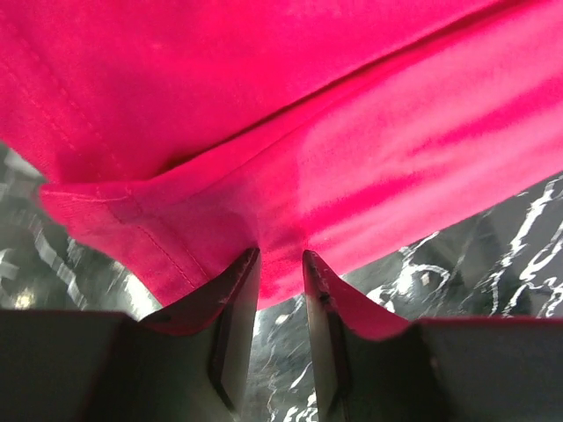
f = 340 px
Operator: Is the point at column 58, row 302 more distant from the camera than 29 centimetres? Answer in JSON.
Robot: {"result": false}
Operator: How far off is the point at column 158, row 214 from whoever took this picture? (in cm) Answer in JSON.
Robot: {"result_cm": 12.2}
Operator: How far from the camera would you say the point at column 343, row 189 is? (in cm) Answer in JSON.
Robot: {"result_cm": 13.8}
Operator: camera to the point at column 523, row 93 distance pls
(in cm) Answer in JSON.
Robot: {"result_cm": 13.7}
